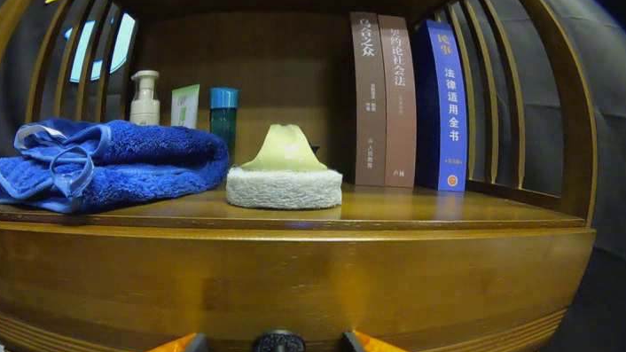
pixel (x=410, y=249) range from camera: 12.6 centimetres
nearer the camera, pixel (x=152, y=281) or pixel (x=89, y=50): pixel (x=152, y=281)
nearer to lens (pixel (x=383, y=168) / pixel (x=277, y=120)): pixel (x=383, y=168)
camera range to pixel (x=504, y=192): 28.9 centimetres
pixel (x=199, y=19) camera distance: 43.6 centimetres
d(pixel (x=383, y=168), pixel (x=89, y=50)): 42.9 centimetres
